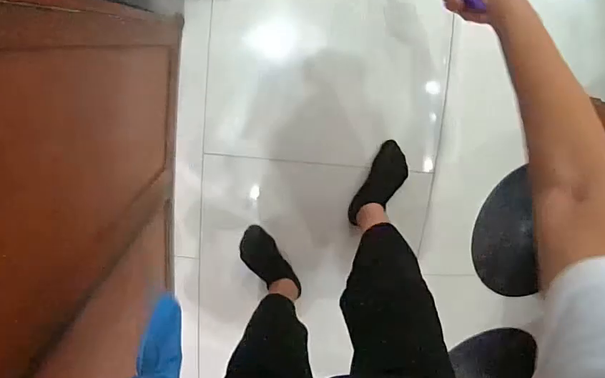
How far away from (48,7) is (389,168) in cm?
88.4

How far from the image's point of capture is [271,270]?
1.185 m

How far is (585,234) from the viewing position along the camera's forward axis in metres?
0.270

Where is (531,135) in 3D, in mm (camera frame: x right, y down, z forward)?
(204, -44, 351)

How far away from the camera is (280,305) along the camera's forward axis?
1.048 metres

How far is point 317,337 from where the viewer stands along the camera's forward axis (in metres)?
1.009

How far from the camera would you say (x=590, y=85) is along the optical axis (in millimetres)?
1085

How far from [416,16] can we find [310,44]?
27.4 centimetres

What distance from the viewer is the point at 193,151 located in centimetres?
109.1

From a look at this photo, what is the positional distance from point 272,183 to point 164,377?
0.597 m

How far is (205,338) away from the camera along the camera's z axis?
49.97 inches

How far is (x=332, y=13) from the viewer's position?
0.994 metres

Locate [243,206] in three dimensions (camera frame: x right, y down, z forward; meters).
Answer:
(-0.152, 0.046, 1.141)

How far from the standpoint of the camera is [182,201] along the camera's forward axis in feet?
3.701

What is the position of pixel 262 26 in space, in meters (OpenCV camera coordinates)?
(-0.091, -0.390, 1.004)
